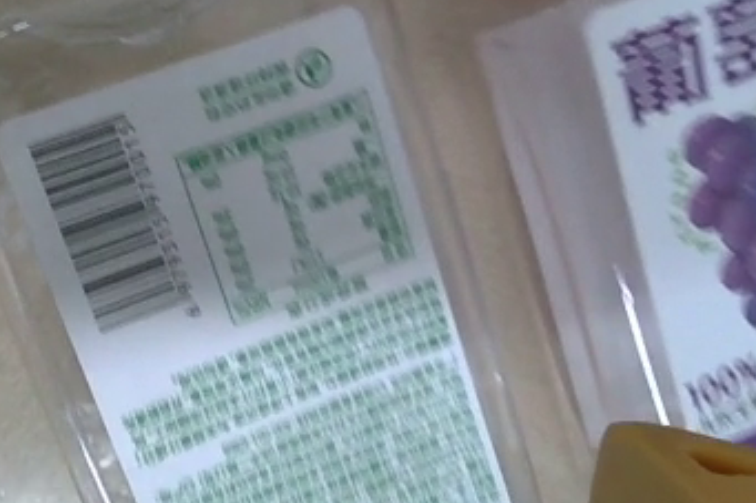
- sideways and vertical correction to aim the gripper at the grape-juice bottle at (737, 185)? Reply in plain English.
- The in-plane displacement between the gripper axis and the grape-juice bottle at (737, 185) amounts to 73 millimeters to the right and 9 millimeters up.
- Find: distance between gripper tips and the barcode-label bottle at (251, 362). Reply in plain English.
- From the end effector fingertips to the barcode-label bottle at (251, 362) it is 29 millimeters.
- What's the distance from my viewpoint to the grape-juice bottle at (737, 185)? Reply in plain English.
- From the viewpoint of this photo, the grape-juice bottle at (737, 185) is 134 millimeters away.
